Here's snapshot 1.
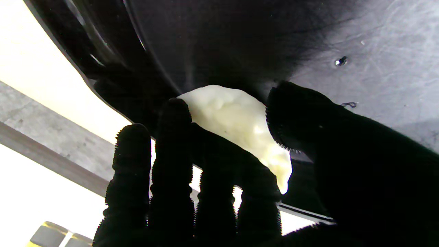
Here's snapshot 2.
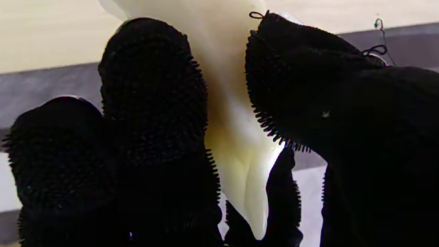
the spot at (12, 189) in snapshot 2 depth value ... 34.3 centimetres
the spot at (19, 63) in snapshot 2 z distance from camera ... 37.7 centimetres
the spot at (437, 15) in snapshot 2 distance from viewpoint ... 44.3 centimetres
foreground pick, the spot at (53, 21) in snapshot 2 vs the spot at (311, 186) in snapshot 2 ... The spot at (53, 21) in snapshot 2
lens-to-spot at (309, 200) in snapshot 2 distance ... 36.3 centimetres
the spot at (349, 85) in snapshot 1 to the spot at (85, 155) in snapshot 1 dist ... 35.0 centimetres
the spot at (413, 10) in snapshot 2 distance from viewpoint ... 41.8 centimetres
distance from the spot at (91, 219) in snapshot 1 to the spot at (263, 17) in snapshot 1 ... 33.8 centimetres
